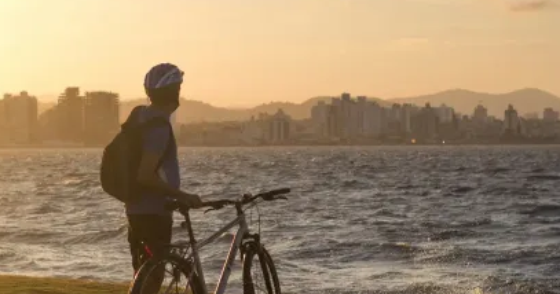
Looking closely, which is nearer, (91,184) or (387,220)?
(387,220)

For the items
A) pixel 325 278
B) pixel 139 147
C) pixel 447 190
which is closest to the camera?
pixel 139 147

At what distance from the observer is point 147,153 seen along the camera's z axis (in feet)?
24.5

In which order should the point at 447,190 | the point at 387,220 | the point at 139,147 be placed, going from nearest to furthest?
the point at 139,147 < the point at 387,220 < the point at 447,190

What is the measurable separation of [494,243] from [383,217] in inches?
454

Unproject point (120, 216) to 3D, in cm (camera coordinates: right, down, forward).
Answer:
(-670, 292, 4207)

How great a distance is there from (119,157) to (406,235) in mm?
28398

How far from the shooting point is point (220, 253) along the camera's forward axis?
996 inches

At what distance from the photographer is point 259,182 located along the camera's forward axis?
262 ft

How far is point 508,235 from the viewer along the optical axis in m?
35.9

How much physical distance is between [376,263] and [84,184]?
5532 centimetres

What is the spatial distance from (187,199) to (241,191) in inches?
2322

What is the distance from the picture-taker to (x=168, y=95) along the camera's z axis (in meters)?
7.65

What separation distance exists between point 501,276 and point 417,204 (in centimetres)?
3088

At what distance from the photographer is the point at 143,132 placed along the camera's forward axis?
7.52 m

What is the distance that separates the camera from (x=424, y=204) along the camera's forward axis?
54617 mm

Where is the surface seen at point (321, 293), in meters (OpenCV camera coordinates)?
(0.85, 3.02, 20.75)

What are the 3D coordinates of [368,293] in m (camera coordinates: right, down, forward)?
(1.81, 3.02, 20.74)

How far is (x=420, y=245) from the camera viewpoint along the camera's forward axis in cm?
3172

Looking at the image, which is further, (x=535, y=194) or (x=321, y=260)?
(x=535, y=194)

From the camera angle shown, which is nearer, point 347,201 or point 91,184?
point 347,201

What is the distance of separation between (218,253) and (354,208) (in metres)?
25.6

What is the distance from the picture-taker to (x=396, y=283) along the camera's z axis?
22.2 metres
